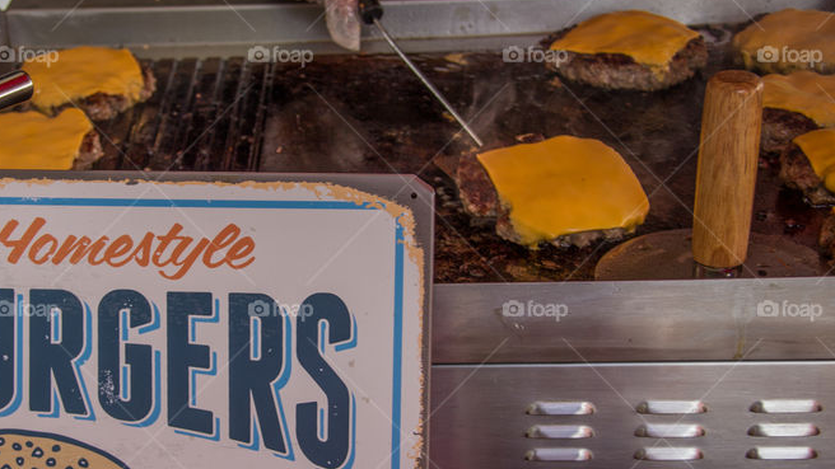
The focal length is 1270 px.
From the lens, the melted cheese slice at (565, 188) is about 69.8 cm away.
The depth offset of the metal spatula at (374, 19) relative to the spot at pixel (346, 462) is 35.7 cm.
The z-distance from the camera to the spot at pixel (242, 294) is 53.0 cm.
